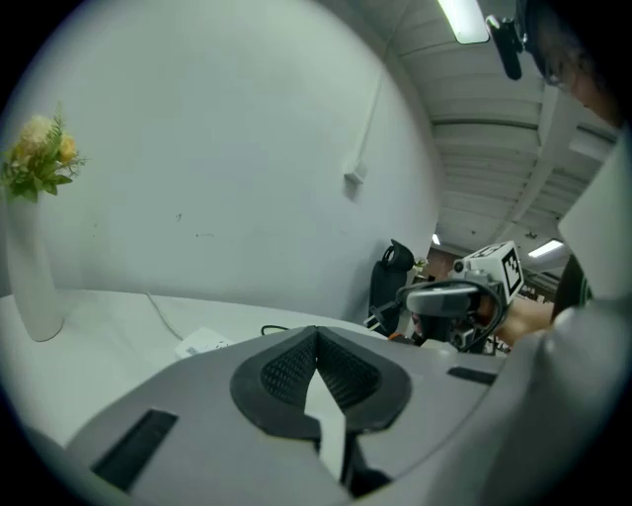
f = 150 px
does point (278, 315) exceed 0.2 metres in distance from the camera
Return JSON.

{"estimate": true}

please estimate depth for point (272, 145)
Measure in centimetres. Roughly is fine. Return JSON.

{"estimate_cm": 38}

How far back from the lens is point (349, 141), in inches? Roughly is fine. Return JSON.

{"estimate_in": 21}

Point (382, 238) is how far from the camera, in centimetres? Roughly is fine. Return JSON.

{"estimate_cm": 90}

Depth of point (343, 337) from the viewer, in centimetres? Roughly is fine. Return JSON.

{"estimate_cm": 9}

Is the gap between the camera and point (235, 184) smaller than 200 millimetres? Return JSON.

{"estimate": false}

